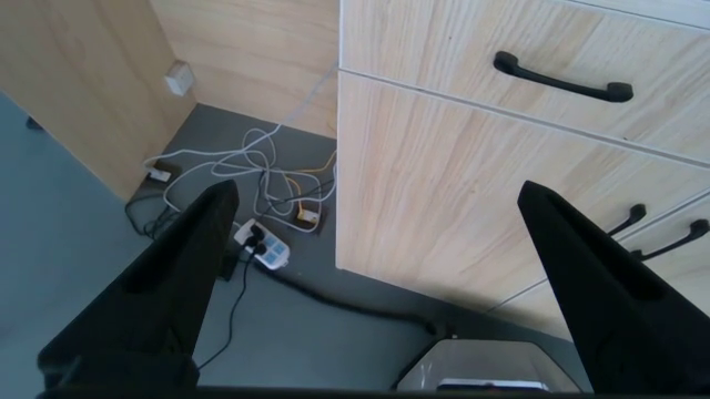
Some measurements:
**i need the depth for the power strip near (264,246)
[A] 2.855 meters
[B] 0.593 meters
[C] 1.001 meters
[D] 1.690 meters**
[C] 1.001 meters

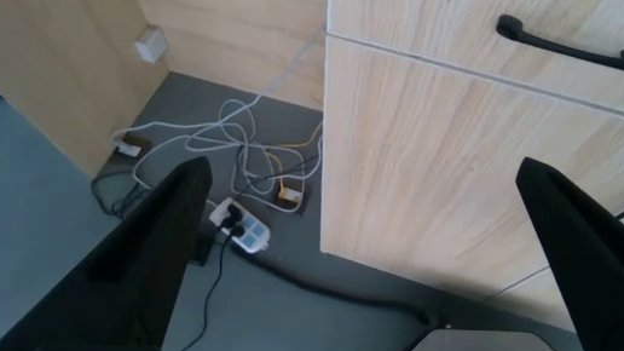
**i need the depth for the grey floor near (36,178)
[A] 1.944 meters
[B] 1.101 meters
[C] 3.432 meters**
[B] 1.101 meters

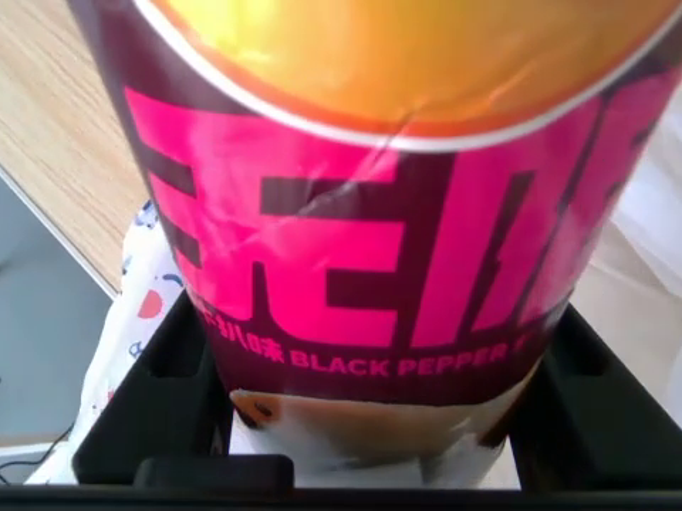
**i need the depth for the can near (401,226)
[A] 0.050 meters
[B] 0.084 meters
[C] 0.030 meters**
[A] 0.050 meters

